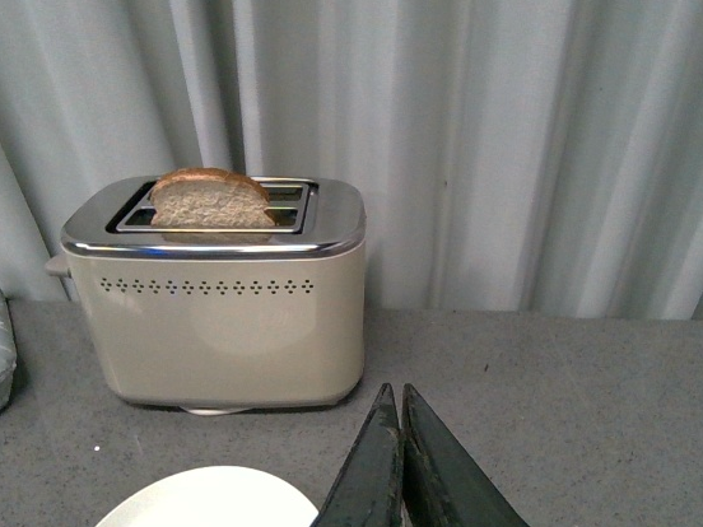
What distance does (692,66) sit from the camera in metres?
0.51

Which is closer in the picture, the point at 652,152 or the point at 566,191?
the point at 652,152

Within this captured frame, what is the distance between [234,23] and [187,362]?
33.2 cm

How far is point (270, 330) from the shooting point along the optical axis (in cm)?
41.7

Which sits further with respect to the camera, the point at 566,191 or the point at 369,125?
the point at 566,191

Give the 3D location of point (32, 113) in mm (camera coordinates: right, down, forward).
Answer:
(-359, -169, 566)

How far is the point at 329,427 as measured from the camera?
0.46 meters

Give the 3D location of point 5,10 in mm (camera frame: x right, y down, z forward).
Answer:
(-351, -257, 514)

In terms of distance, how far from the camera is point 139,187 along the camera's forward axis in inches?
18.89

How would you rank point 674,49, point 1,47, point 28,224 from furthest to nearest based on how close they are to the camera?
point 28,224, point 1,47, point 674,49

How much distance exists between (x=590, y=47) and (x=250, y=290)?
42.6 cm

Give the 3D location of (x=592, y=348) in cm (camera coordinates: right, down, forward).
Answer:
(27.2, 9.6, 57.0)

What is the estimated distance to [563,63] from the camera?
49.1cm

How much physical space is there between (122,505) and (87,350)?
9.66 inches

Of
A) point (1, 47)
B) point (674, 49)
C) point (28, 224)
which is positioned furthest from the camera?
point (28, 224)

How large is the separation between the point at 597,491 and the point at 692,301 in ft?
1.07

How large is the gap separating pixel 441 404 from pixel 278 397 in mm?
158

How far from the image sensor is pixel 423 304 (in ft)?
2.25

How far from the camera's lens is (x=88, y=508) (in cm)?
38.5

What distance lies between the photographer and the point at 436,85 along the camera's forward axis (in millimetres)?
552

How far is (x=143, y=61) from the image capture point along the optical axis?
519 millimetres

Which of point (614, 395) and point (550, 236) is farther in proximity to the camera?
point (550, 236)

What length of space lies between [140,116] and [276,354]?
0.30m
